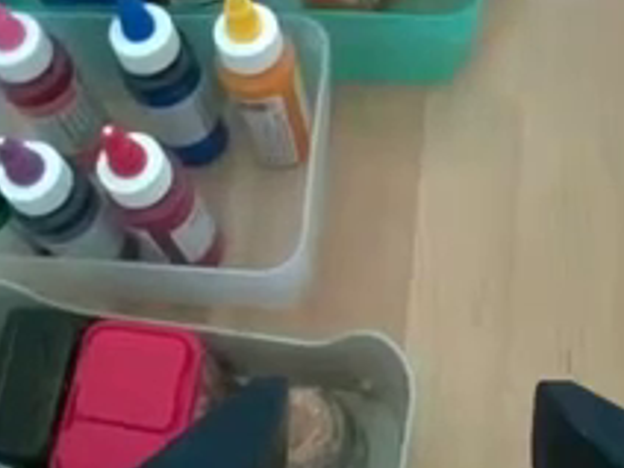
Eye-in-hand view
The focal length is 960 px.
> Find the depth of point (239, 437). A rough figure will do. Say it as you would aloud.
eighty-seven millimetres
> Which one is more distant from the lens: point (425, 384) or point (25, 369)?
point (425, 384)
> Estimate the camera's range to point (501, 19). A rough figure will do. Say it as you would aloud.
four hundred ninety-six millimetres
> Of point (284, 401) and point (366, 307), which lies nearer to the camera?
point (284, 401)
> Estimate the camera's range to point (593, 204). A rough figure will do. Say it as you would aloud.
four hundred forty-nine millimetres
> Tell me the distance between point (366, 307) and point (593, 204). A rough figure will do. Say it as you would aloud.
one hundred eighteen millimetres
